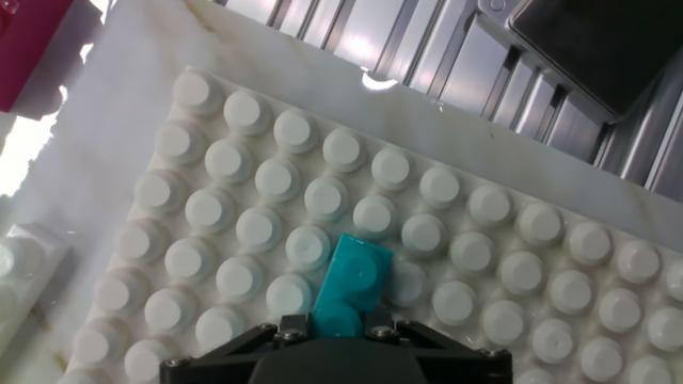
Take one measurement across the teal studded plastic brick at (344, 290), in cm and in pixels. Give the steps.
Physical size ~ 3.1 cm
Edge pixels: (324, 283), (375, 301)
Apparent size = sqrt((375 - 324)**2 + (301 - 283)**2) = 54 px
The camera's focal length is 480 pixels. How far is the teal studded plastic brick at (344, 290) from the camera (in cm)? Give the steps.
Depth = focal length * physical size / apparent size = 480 * 3.1 / 54 = 27.6 cm
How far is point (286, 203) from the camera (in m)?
0.298
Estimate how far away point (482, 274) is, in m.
0.297
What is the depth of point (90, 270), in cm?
32.0
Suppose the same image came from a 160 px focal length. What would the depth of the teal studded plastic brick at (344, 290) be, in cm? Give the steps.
Depth = focal length * physical size / apparent size = 160 * 3.1 / 54 = 9.2 cm
